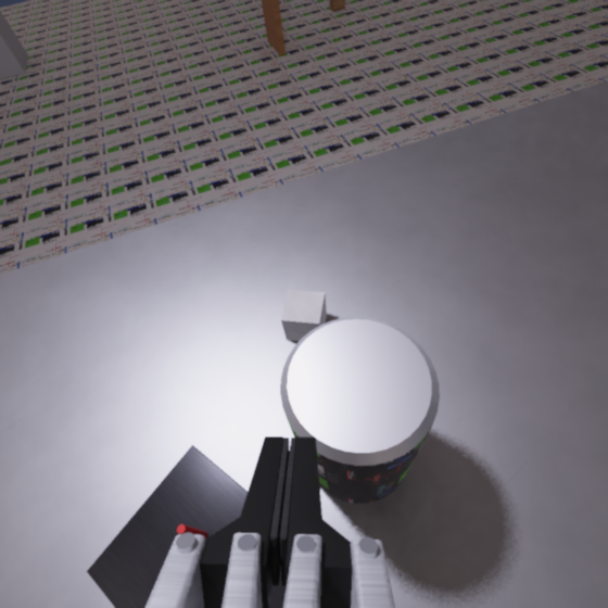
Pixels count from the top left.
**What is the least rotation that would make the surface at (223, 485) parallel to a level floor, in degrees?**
0°

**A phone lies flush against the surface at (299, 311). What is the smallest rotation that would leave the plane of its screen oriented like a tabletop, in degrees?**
0°

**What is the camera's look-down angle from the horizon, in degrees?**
54°

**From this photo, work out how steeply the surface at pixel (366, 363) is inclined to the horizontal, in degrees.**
0°

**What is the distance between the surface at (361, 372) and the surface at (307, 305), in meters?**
0.130 metres

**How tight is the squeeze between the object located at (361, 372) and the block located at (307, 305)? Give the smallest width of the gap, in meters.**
0.048 metres

